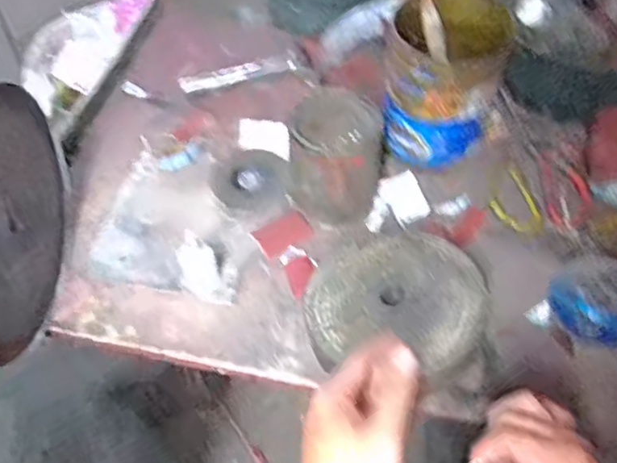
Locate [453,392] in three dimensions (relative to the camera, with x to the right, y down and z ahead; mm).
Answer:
(134, 148, 592)

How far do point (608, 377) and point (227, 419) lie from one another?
3.519 ft

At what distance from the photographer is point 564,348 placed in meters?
0.627

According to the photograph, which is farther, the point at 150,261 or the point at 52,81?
the point at 52,81

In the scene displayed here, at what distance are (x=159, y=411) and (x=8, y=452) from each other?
0.362 meters

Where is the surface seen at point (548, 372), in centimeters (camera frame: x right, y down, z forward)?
(23.1, 13.6, 61.5)

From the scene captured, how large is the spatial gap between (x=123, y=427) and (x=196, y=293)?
3.384ft

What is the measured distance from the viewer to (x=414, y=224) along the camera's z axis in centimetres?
71.5

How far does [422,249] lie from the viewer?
616 mm

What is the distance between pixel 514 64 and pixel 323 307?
39.3cm

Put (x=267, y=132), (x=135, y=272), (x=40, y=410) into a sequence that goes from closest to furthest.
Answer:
(x=135, y=272), (x=267, y=132), (x=40, y=410)

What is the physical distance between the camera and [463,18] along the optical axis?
706mm

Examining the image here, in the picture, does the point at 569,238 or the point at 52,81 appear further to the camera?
the point at 52,81

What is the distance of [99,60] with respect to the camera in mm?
1034

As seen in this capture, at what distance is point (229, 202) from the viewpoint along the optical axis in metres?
0.718

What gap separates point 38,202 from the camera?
0.615 m

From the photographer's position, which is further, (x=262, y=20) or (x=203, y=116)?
(x=262, y=20)

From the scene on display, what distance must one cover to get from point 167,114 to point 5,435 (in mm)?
1111

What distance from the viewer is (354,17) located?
0.855m

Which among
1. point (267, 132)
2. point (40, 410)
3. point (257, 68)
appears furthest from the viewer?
point (40, 410)

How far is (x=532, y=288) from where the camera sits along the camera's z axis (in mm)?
667

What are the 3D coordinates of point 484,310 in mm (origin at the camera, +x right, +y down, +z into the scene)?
(156, 70, 566)

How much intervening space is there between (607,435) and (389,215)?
0.306m
